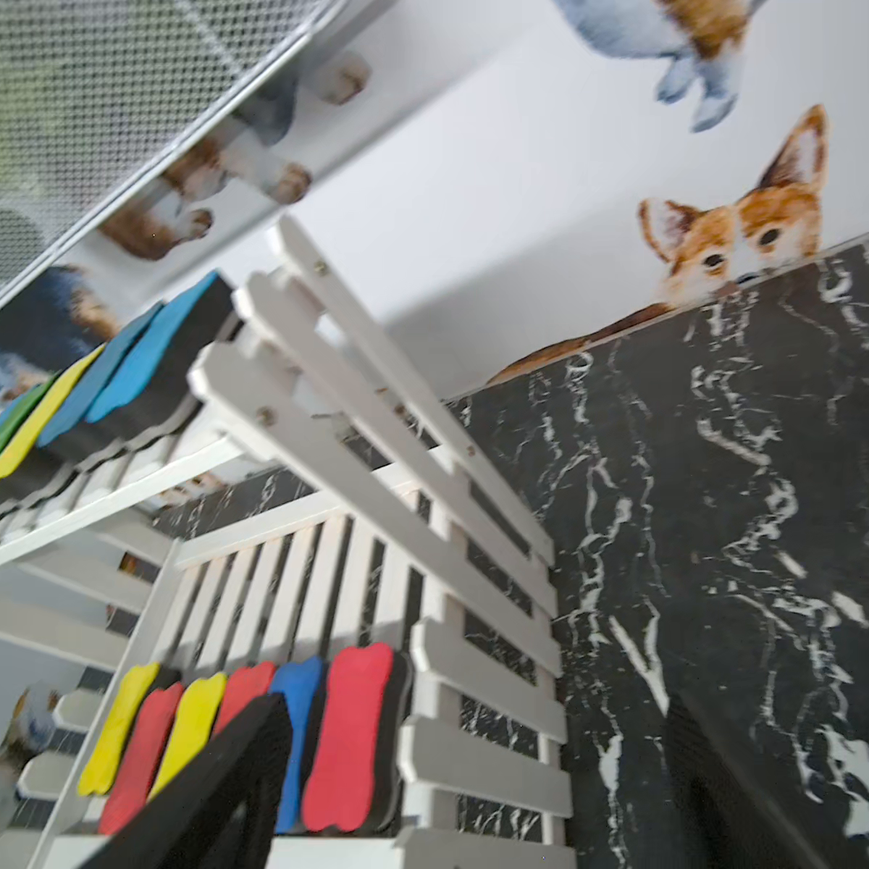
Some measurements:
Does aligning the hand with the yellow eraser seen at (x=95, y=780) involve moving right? no
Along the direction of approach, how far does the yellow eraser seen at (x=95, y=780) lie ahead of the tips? Around 0.114 m forward.
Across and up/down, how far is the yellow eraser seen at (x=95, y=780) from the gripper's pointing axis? Move the gripper 0.234 m left and 0.216 m down.
